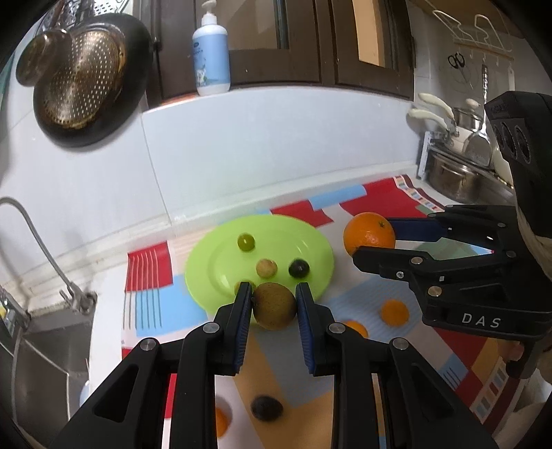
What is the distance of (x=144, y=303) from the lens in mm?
256

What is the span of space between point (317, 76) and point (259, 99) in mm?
186

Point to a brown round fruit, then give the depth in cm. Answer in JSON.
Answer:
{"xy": [274, 305], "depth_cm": 10.6}

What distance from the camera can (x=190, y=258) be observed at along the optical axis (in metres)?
0.311

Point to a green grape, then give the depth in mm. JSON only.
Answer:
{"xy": [246, 242], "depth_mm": 325}

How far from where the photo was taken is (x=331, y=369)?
66 millimetres

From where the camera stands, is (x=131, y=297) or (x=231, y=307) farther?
(x=131, y=297)

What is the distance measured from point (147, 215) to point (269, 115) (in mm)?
280

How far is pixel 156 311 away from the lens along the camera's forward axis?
253 millimetres

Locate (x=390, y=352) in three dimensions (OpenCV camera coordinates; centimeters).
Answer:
(4.3, 4.4, 6.1)

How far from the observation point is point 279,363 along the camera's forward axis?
0.644 feet

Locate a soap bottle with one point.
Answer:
[211,51]

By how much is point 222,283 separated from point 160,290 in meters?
0.103

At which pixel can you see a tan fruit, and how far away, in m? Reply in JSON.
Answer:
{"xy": [266, 268], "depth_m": 0.277}

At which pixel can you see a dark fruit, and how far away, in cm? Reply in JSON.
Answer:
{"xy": [266, 407], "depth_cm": 14.0}

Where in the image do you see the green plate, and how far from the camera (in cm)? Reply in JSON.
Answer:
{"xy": [310, 241], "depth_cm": 33.1}

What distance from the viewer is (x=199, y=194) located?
0.357 m

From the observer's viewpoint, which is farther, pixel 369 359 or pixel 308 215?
pixel 308 215

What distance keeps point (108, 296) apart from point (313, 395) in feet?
1.139

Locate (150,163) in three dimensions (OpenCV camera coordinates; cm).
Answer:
(-19.9, -11.6, 28.8)

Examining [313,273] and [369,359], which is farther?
[313,273]

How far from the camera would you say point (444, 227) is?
0.401 feet

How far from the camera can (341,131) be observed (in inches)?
15.62
